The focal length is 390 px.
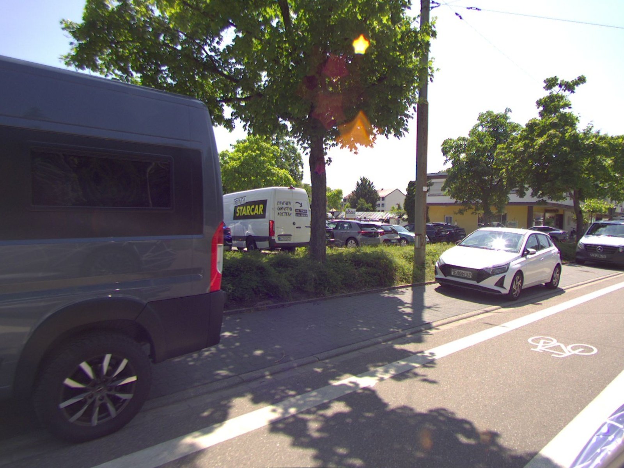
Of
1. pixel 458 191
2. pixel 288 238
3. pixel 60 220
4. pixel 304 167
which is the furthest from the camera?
pixel 304 167

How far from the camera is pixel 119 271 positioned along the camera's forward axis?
275 centimetres

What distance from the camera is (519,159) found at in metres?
22.5

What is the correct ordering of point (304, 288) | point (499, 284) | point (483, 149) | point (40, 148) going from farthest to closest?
point (483, 149), point (499, 284), point (304, 288), point (40, 148)

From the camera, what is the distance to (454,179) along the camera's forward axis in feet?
88.4

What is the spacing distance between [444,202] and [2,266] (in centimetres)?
4512

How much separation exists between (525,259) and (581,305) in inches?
51.4

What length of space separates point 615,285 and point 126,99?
12.8 m

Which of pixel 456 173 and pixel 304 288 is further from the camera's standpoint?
pixel 456 173

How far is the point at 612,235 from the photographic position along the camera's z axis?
52.3 ft

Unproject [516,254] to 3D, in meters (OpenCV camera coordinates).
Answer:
(4.39, 0.43, 8.36)

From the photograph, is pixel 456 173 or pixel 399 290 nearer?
pixel 399 290

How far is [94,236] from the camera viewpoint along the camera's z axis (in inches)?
104

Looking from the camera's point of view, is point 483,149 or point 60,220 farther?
point 483,149

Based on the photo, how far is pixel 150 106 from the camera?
2.91 metres

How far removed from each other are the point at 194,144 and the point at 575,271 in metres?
14.6

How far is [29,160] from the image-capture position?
93.6 inches

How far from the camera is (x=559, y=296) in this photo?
8958 millimetres

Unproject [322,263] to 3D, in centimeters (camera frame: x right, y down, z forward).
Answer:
(22, 60, 812)

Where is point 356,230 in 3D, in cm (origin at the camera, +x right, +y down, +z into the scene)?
(216, -18, 1901)

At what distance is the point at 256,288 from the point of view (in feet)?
22.4

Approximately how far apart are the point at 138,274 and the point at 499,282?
7.30 metres

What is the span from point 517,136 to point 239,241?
1544 cm
